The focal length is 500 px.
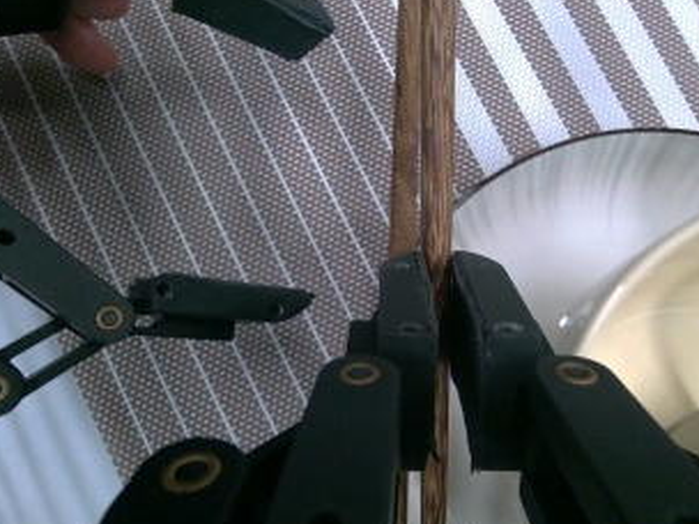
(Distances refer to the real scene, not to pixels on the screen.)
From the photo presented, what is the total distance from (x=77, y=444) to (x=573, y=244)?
0.174 m

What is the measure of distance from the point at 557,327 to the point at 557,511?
4.08 inches

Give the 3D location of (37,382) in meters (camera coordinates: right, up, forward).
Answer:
(-0.062, -0.024, 0.105)

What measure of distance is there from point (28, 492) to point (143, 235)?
89 millimetres

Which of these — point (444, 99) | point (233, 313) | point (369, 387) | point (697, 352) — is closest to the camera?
point (369, 387)

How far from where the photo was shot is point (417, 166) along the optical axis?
0.100 m

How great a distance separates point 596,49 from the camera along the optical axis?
17.3 cm

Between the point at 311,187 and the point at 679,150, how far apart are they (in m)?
0.116

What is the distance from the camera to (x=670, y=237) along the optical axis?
0.300 ft

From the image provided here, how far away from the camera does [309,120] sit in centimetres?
17.7

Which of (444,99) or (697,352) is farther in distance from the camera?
(697,352)

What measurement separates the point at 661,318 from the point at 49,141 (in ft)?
0.684

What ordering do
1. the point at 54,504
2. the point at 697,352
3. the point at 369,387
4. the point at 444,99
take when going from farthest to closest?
the point at 54,504 > the point at 697,352 > the point at 444,99 > the point at 369,387

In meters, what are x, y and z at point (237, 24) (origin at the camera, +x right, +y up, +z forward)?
(-0.032, 0.069, 0.148)

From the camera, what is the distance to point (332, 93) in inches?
6.98

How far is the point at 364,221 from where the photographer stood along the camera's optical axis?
0.171 metres

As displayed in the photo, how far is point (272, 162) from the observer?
176 mm

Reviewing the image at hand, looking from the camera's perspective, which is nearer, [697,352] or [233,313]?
[233,313]

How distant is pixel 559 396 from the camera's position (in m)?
0.058

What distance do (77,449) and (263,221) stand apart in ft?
0.310

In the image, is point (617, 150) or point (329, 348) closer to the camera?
point (617, 150)

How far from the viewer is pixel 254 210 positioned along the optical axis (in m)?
0.174

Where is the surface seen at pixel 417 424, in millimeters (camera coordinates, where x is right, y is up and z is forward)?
(10, -23, 70)
